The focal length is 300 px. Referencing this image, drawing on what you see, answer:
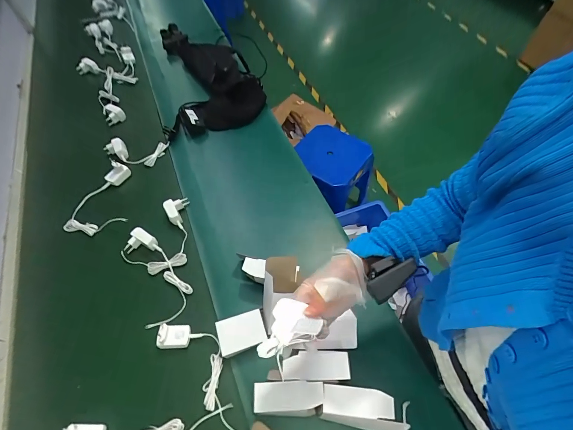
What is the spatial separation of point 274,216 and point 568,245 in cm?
66.4

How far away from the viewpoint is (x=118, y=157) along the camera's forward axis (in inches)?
34.97

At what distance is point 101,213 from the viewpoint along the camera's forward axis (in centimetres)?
79.0

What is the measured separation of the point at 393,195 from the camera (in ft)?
5.763

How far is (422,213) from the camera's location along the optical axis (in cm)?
43.0

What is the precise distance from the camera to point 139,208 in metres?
0.793

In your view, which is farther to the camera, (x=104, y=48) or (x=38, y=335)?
(x=104, y=48)

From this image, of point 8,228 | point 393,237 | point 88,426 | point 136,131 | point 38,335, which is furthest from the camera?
point 136,131

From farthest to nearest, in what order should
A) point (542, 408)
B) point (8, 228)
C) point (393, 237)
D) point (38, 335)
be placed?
point (8, 228), point (38, 335), point (393, 237), point (542, 408)

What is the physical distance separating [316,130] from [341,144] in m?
0.123

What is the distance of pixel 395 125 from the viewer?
8.257 feet

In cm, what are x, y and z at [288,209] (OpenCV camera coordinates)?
(0.5, -1.4, 82.9)

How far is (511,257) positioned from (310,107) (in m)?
1.963

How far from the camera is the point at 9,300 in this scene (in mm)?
636

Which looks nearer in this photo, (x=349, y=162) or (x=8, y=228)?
(x=8, y=228)

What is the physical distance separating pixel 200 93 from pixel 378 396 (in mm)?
1142

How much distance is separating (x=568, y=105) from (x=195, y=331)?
0.635 metres

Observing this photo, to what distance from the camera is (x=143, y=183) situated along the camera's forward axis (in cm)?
84.2

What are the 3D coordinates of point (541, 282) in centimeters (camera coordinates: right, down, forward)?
(18.5, 4.9, 22.0)

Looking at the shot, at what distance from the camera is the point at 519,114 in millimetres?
237

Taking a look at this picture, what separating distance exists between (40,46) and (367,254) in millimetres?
1959

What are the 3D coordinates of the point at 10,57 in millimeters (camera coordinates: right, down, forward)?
(-991, -567, 1088)
